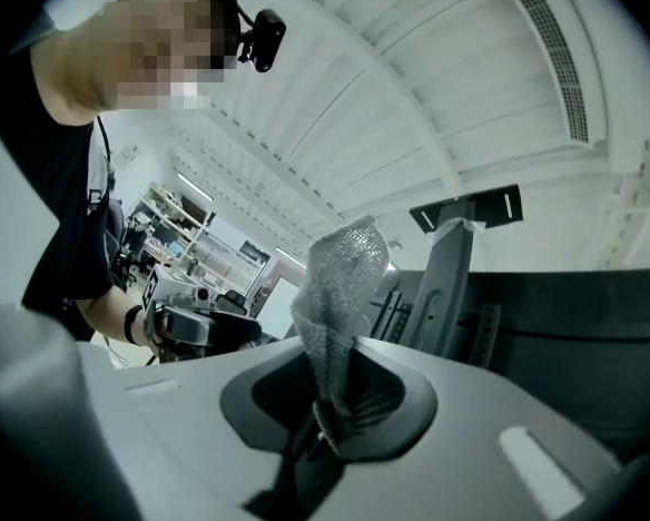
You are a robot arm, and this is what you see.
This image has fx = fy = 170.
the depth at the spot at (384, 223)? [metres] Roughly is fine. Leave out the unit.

2.2

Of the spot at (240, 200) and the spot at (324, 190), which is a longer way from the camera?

spot at (240, 200)

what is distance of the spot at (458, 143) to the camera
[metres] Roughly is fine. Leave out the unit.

0.9

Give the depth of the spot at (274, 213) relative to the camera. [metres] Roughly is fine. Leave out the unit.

3.6

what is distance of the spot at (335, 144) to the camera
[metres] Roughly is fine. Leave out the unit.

1.4

